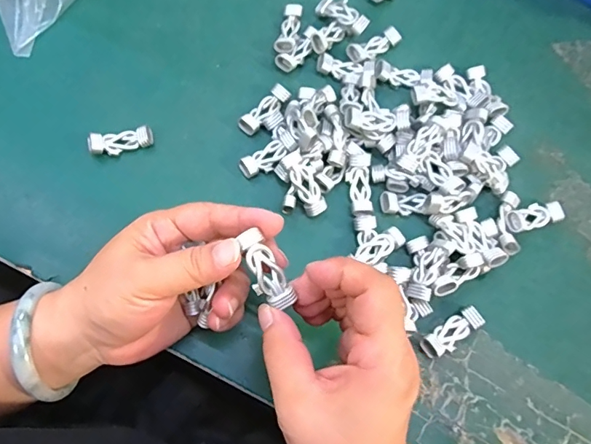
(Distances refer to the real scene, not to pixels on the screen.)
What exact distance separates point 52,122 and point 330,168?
0.685ft

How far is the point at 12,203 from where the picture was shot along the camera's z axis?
30.2 centimetres

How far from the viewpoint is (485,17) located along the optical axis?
0.403m

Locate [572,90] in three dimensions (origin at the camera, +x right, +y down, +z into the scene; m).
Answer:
(0.214, -0.102, 0.388)

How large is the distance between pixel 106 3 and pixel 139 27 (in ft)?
0.114

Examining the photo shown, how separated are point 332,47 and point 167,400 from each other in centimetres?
29.8

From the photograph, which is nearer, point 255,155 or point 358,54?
point 255,155

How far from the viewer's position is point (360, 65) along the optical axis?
14.40 inches

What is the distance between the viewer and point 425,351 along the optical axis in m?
0.298

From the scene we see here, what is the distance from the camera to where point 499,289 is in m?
0.323

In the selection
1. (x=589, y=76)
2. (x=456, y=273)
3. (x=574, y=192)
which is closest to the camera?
(x=456, y=273)

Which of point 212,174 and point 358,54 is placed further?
point 358,54

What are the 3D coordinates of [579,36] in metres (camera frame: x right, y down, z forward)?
(0.228, -0.149, 0.406)

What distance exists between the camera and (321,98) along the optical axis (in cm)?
34.8

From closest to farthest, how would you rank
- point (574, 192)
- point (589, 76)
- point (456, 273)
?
point (456, 273) → point (574, 192) → point (589, 76)

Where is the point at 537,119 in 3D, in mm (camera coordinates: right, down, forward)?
(183, -77, 374)

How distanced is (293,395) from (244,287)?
2.61 inches

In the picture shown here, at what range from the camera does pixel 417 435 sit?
0.940ft

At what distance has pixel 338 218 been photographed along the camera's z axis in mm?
328

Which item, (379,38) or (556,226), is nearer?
(556,226)

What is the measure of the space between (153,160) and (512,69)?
0.291m

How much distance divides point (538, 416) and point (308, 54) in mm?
299

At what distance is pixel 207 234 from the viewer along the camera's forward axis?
246mm
